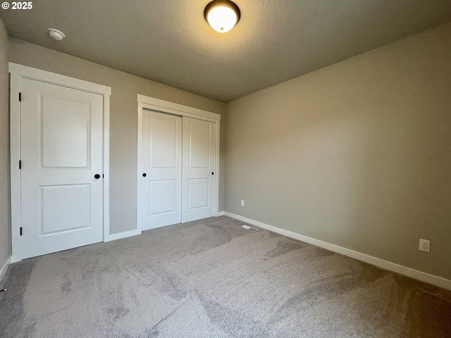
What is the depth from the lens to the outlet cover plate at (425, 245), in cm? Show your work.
Opposite edges: (424, 239), (424, 252)
Physical size parallel to the image plane ≈ 12.9 cm
Size in pixels = 252 − 239 = 13 px
Focal length ≈ 190 px
Depth = focal length × physical size ÷ size in pixels = 190 × 12.9 ÷ 13 = 188.5 cm
